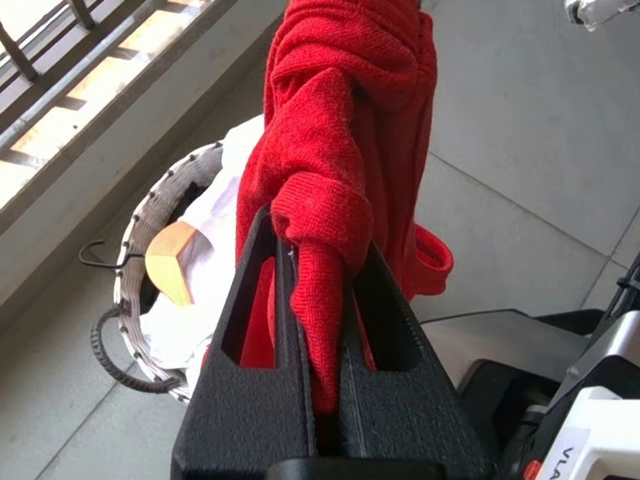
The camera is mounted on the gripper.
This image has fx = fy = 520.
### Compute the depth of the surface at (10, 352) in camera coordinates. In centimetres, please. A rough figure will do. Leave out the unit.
94

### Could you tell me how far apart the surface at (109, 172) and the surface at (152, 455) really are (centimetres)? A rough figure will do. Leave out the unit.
52

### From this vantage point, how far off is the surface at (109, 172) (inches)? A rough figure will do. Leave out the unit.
37

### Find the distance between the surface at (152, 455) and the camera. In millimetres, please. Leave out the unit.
889

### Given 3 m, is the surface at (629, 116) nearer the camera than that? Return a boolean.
true

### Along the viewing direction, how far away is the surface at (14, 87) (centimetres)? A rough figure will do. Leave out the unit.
77

